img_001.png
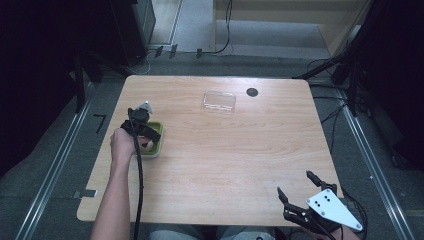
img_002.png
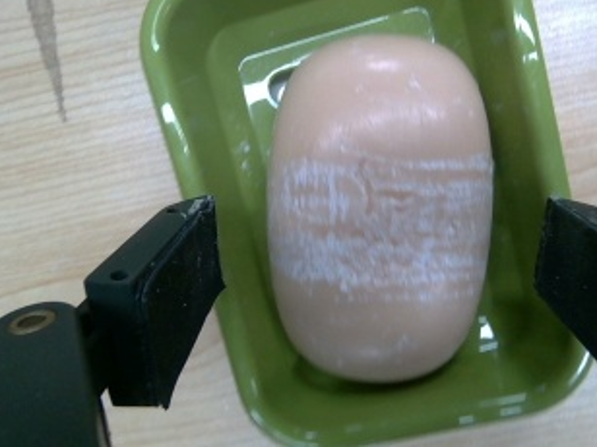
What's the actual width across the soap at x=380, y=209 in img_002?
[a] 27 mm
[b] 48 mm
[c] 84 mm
b

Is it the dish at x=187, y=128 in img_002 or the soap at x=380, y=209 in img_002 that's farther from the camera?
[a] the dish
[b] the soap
a

